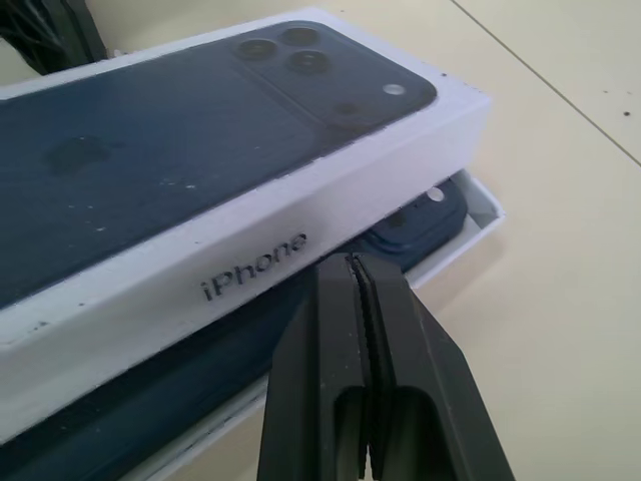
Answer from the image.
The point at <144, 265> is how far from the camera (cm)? 8.1cm.
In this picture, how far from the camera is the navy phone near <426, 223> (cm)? 13.4cm.
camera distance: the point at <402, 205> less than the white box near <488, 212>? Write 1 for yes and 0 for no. 1
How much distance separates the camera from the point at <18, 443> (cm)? 8.3cm.
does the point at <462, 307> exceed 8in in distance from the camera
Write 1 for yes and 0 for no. 0
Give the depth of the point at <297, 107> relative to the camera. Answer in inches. 4.7in.
